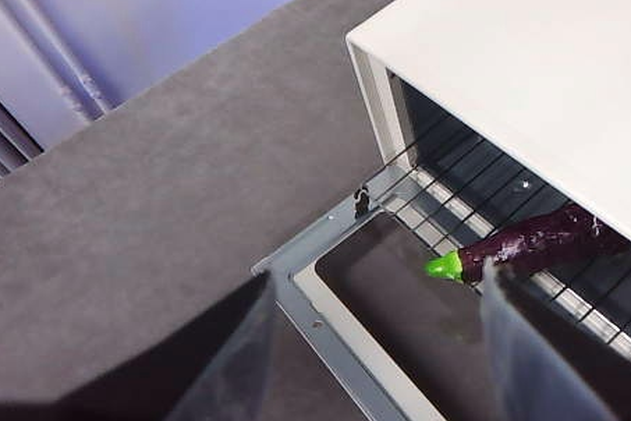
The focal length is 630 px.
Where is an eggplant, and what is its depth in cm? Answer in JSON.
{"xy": [541, 241], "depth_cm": 42.9}
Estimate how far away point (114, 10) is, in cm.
133.3
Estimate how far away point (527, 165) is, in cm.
36.4
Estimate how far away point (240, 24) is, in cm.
153.4
